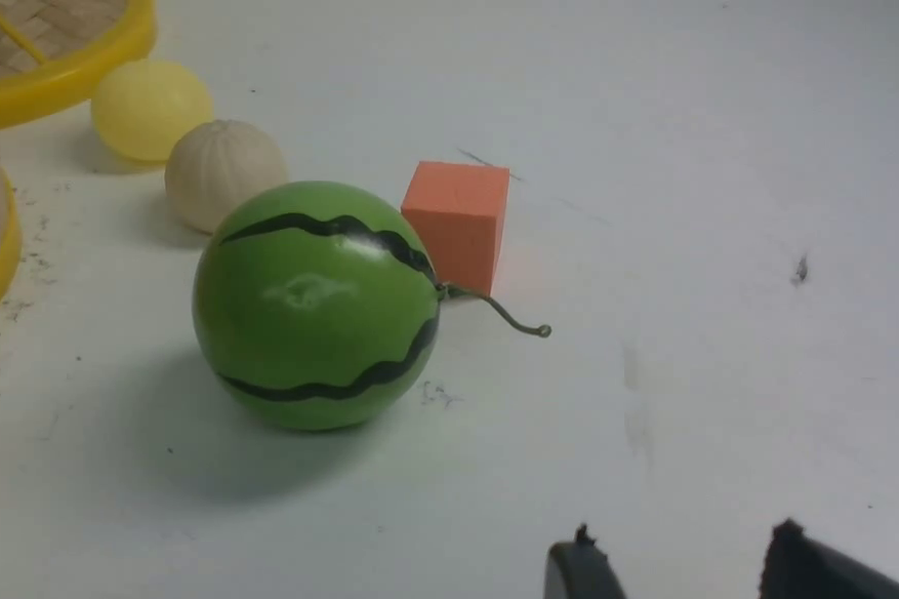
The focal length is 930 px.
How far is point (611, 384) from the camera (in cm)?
30.3
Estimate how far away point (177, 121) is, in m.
0.406
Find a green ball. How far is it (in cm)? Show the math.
Pixel: (317, 298)
Endpoints: (244, 203), (388, 405)
Size in pixels = √((388 − 244)² + (405 − 203)²) = 248 px
Real size ≈ 7.2 cm
Depth = focal length × real size / size in pixels = 930 × 7.2 / 248 = 27.0 cm
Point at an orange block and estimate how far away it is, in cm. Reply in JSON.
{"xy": [453, 208], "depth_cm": 31.7}
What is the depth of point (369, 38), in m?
0.505
